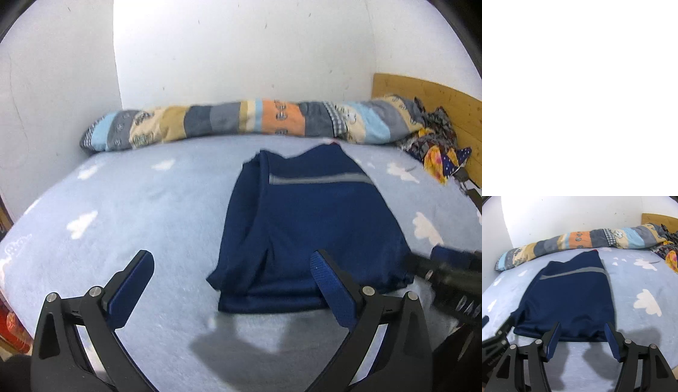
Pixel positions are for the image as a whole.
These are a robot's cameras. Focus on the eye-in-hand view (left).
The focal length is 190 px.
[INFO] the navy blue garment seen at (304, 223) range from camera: 21 cm
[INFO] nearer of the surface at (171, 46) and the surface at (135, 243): The surface at (135, 243)
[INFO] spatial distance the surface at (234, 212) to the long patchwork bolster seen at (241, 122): 52 cm
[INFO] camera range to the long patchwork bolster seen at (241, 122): 67 cm
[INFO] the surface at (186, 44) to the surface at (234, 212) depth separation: 63 cm
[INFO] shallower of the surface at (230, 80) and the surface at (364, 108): The surface at (364, 108)
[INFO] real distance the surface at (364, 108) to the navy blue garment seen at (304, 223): 82 cm
